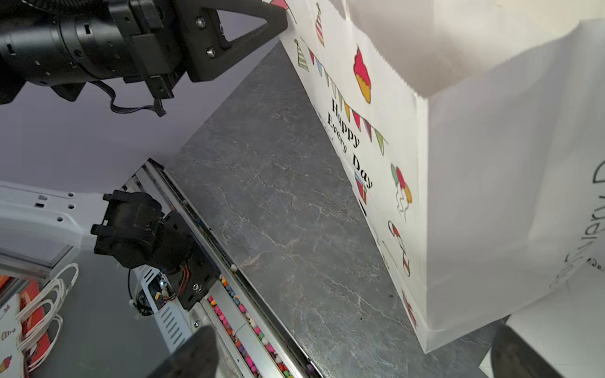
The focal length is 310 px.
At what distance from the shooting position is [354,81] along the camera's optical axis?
14.3 cm

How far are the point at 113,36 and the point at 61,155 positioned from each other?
0.599 metres

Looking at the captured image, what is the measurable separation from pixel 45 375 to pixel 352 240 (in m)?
0.573

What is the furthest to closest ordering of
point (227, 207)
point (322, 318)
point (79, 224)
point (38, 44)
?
point (227, 207) > point (79, 224) > point (322, 318) > point (38, 44)

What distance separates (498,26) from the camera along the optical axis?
0.682 ft

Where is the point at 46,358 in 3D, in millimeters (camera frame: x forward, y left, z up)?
(641, 435, -273)

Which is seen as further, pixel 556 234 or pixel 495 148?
pixel 556 234

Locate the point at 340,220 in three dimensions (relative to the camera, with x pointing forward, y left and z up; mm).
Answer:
(462, -60, -42)

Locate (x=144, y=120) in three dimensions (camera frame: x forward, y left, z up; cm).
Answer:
(75.4, 34.2, 14.5)

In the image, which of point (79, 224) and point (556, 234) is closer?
point (556, 234)

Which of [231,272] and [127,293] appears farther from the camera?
[127,293]

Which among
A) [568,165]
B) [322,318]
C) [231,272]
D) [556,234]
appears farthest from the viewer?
[231,272]

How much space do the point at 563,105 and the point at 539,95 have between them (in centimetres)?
1.3

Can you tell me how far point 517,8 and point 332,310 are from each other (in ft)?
1.176

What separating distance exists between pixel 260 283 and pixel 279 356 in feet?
0.325

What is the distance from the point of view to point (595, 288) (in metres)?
0.276

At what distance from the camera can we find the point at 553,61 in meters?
0.078

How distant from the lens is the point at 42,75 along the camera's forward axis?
0.831ft

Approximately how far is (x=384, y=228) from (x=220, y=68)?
175 mm

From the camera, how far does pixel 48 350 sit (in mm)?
644

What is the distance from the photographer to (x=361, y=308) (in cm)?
39.1

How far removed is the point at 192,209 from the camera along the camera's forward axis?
0.642 m

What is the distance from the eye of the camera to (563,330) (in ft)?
0.910
